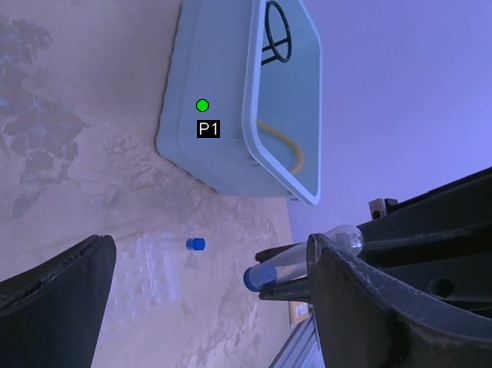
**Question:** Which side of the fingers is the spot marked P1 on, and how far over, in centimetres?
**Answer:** 2.4 left

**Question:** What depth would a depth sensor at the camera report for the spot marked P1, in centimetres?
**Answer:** 45.3

